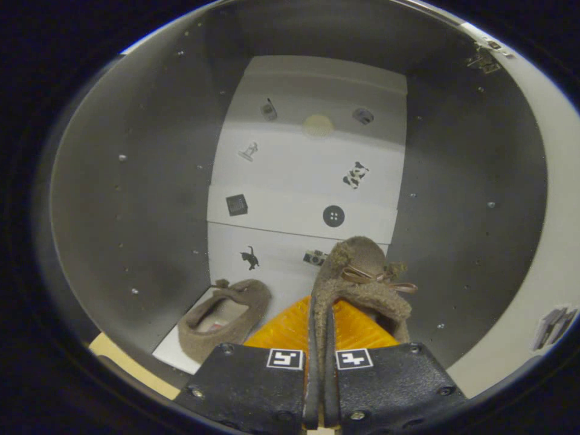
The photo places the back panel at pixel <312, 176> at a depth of 30.2 centimeters.
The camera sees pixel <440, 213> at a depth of 18.4 centimeters.
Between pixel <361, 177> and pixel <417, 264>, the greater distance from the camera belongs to pixel <361, 177>.
